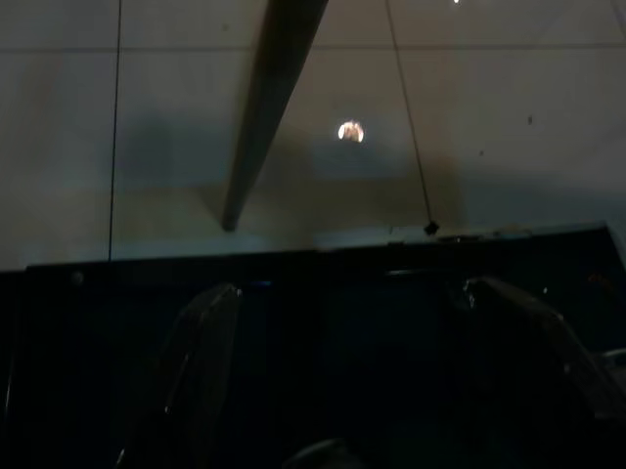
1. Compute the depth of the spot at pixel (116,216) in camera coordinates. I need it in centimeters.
Approximately 74.5 cm.
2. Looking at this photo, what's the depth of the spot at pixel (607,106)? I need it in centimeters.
The spot at pixel (607,106) sits about 94.3 cm away.
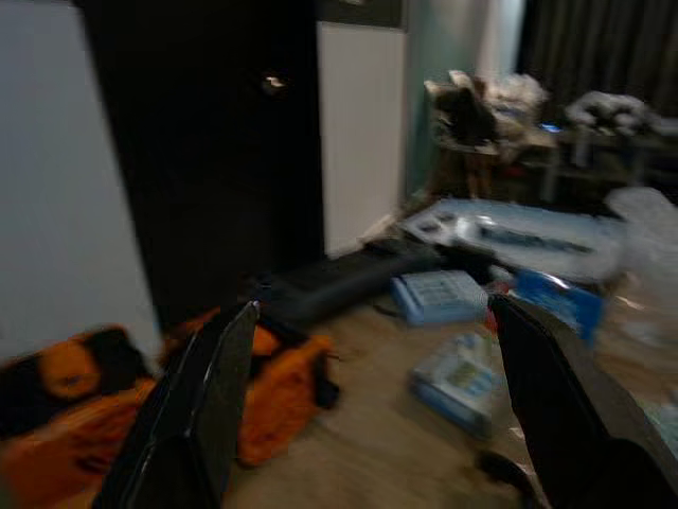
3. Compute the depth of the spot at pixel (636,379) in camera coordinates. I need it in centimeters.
Approximately 38.4 cm.
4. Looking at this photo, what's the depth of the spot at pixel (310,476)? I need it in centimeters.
The spot at pixel (310,476) sits about 28.3 cm away.
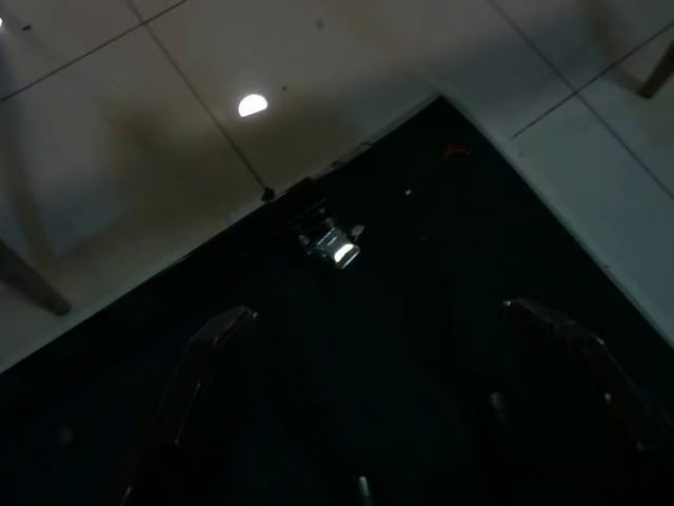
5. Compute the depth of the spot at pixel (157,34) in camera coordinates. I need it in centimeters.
Approximately 87.5 cm.
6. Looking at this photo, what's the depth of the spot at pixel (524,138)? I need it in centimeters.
The spot at pixel (524,138) sits about 86.8 cm away.
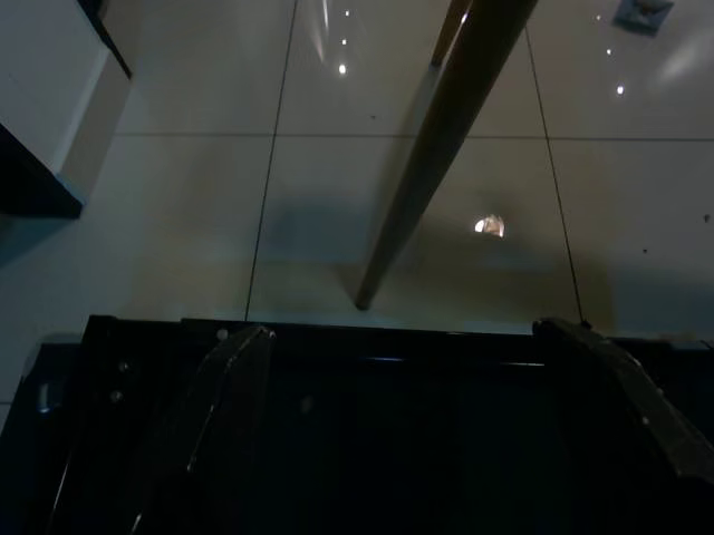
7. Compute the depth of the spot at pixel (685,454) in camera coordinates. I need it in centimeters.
Approximately 6.7 cm.
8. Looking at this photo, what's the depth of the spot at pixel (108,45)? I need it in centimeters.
The spot at pixel (108,45) sits about 104.2 cm away.
